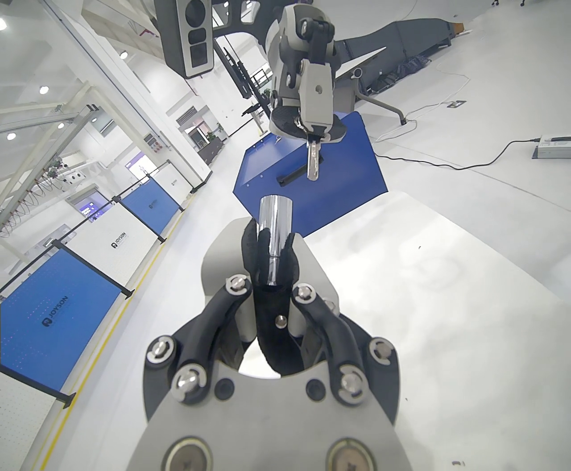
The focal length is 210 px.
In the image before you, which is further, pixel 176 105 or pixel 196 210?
pixel 176 105

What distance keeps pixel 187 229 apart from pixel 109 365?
7.767ft

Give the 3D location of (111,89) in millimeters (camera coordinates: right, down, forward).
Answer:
(-3632, -3354, 4480)

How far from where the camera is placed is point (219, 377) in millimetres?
62

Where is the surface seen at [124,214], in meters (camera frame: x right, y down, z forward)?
(-2.685, -0.446, 3.773)

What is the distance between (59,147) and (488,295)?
7.981 meters

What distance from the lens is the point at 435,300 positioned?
1.062ft

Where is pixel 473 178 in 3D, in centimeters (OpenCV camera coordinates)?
(118.4, -36.1, 118.9)

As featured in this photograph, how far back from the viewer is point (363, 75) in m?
3.323

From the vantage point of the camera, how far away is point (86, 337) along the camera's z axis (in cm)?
244.8

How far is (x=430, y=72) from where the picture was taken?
2.755 metres

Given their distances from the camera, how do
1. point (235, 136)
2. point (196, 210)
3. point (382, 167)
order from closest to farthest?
1. point (382, 167)
2. point (196, 210)
3. point (235, 136)

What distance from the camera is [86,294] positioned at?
2668mm

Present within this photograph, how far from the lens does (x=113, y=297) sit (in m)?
2.961

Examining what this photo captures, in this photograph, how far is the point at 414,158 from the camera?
1652 millimetres

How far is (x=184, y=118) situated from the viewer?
6665 millimetres

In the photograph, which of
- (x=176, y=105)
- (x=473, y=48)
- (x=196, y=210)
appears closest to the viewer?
(x=473, y=48)

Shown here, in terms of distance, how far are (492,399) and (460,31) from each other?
5726mm

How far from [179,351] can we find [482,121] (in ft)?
7.654

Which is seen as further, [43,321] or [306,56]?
[43,321]

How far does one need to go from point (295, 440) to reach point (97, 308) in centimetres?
363.9

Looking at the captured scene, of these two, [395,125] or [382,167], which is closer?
[382,167]

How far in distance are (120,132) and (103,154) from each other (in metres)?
0.812
